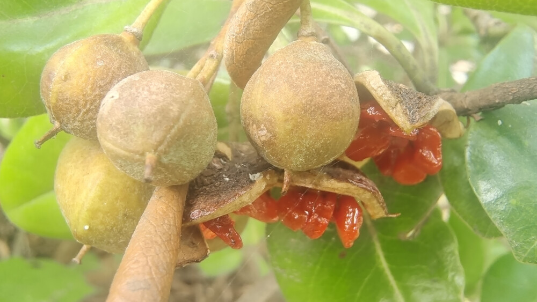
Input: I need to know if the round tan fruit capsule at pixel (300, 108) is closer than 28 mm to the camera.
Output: no
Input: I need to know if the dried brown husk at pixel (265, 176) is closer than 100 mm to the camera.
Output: yes
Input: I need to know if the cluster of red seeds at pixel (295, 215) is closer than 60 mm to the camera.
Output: no
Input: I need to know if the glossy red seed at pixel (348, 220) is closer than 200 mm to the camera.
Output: yes
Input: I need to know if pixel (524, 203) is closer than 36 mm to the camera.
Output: no
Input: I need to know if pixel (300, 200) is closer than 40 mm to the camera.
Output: no
